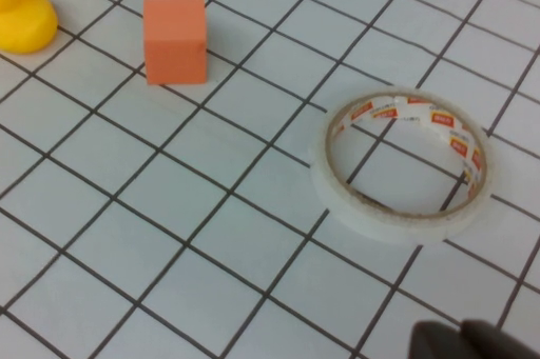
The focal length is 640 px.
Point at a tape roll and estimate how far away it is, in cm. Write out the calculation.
Position in the image: (384, 224)
Edges: (311, 166), (493, 166)
Size in the image = 493 - 311 = 182 px
Real size ~ 9.5 cm
Distance from the camera = focal length * real size / size in the image = 640 * 9.5 / 182 = 33.4 cm
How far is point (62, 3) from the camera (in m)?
0.434
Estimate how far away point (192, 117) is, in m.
0.382
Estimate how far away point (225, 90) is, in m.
0.394
